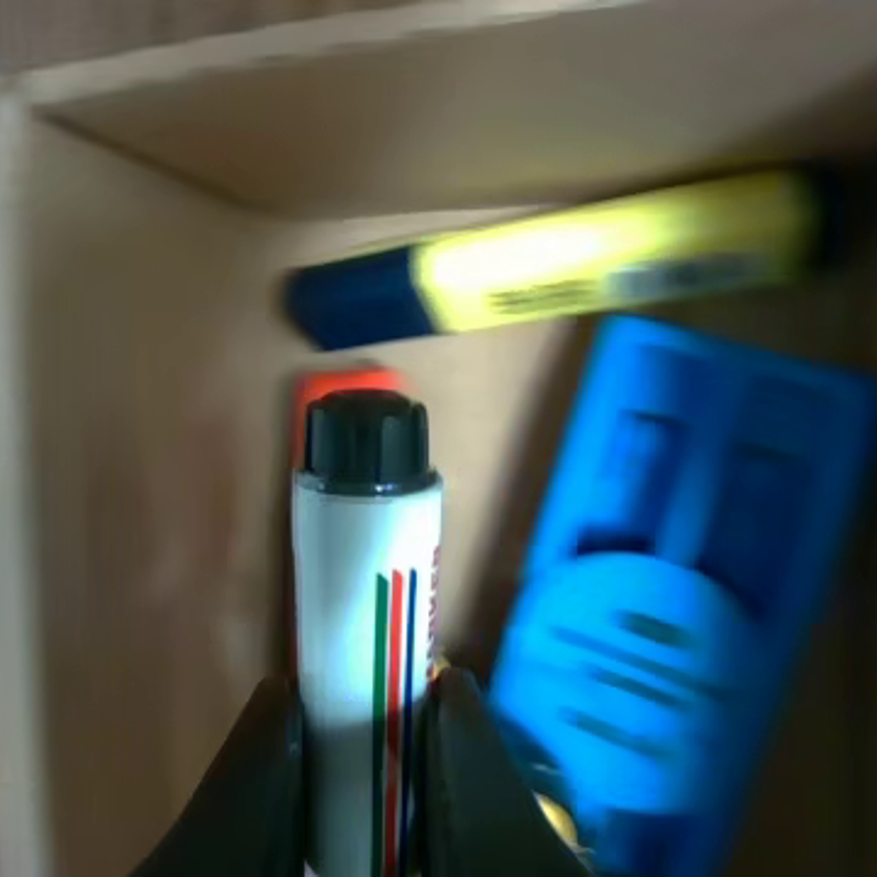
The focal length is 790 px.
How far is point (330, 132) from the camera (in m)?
0.13
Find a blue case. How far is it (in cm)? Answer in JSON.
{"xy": [724, 434], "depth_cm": 16.0}
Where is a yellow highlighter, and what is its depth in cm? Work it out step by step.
Pixel: (702, 239)
Edge pixels: (288, 308), (826, 219)
Span in pixels = √((826 − 288)² + (308 − 219)²) = 545 px
Actual span ≈ 11.3 cm
Depth = focal length × actual span ÷ span in pixels = 790 × 11.3 ÷ 545 = 16.4 cm
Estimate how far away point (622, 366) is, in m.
0.17
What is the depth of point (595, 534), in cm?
17.0
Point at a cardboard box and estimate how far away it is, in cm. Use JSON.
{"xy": [152, 174], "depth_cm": 14.8}
